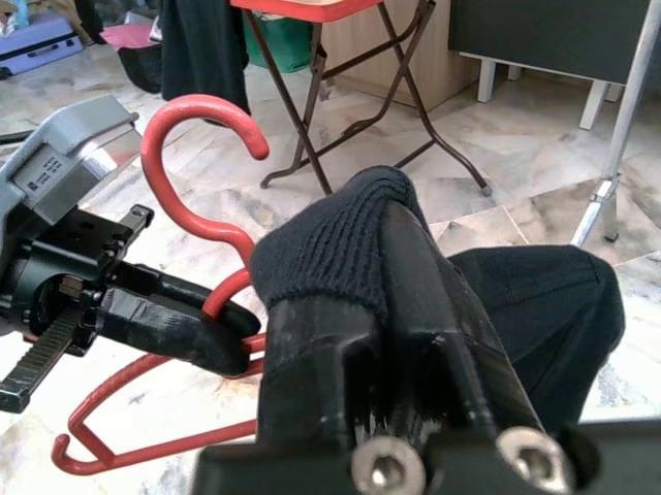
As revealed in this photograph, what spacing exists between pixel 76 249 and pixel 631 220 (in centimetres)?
132.7

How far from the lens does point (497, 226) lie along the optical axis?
115.9cm

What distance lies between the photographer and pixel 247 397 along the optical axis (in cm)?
93.2

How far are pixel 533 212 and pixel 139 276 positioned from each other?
47.02 inches

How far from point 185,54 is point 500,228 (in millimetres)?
890

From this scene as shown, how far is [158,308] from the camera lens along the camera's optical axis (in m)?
0.174

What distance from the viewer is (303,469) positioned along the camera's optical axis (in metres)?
0.056

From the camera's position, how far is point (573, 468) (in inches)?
2.19

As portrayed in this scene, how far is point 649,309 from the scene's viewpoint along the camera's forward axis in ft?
3.079

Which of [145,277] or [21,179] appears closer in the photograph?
[21,179]

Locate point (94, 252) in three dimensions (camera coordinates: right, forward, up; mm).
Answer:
(-95, 169, -4)

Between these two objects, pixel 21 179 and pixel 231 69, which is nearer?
pixel 21 179

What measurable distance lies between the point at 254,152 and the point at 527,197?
4.114ft

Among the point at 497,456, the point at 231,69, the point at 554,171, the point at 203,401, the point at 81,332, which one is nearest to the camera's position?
the point at 497,456

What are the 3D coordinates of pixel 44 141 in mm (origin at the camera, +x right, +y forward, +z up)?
(-94, 139, 33)

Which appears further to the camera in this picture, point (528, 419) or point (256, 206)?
point (256, 206)

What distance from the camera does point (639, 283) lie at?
987mm

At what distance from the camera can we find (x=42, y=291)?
16.5 centimetres

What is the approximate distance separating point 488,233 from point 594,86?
65.4cm

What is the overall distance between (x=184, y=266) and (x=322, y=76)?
0.683 m

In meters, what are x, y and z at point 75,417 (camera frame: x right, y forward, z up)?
(-0.131, 0.215, -0.091)

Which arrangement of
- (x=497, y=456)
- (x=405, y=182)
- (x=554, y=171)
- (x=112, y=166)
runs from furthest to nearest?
(x=554, y=171), (x=112, y=166), (x=405, y=182), (x=497, y=456)

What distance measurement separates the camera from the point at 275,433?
0.067 metres
